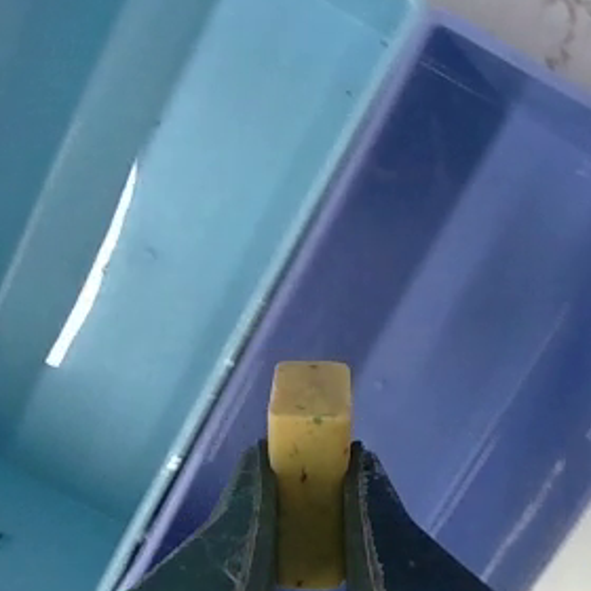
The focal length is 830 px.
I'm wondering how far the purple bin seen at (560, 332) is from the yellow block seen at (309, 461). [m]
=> 0.11
